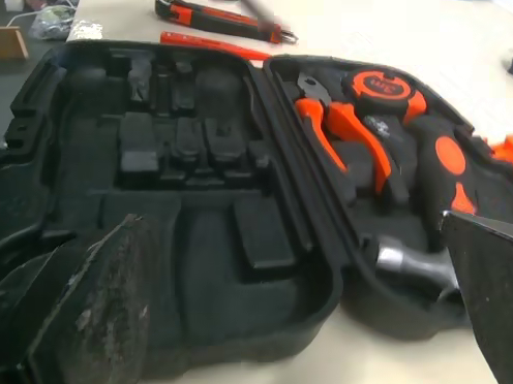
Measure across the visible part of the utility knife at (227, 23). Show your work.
True span ≈ 15.6 cm
Endpoints: (156, 6), (295, 40)
Span in the image = √((295 − 156)² + (40 − 6)²) = 143 px
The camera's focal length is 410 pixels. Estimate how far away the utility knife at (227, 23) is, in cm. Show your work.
Depth = focal length × true span ÷ span in the image = 410 × 15.6 ÷ 143 = 44.7 cm
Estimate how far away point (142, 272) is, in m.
0.09
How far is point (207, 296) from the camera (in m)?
0.17
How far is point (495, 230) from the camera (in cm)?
7.8
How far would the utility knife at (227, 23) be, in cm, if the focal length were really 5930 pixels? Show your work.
Depth = focal length × true span ÷ span in the image = 5930 × 15.6 ÷ 143 = 646.9 cm
